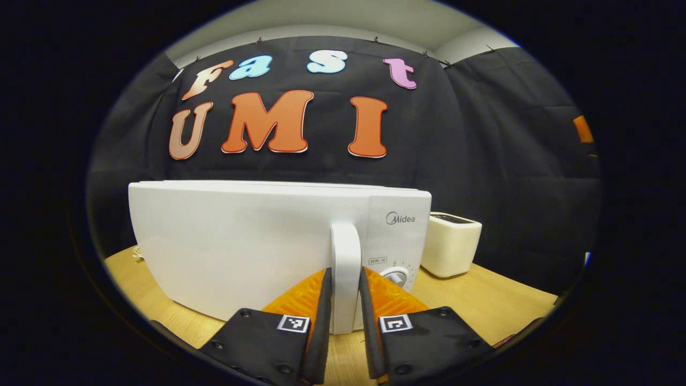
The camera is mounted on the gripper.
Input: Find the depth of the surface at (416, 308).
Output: 7.1 centimeters.
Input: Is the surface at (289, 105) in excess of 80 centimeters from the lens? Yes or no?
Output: No.
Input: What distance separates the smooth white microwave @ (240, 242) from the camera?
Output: 12.8 centimeters.
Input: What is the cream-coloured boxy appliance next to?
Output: the white microwave
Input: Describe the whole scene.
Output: A gripper with dark fingers and orange parts is positioned around the handle of a white Midea microwave on a light wooden surface. A cream-coloured boxy appliance sits to the right. Behind them hangs a black cloth with colourful letters spelling "Fast UMI".
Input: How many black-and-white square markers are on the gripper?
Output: There are two square markers on the gripper.
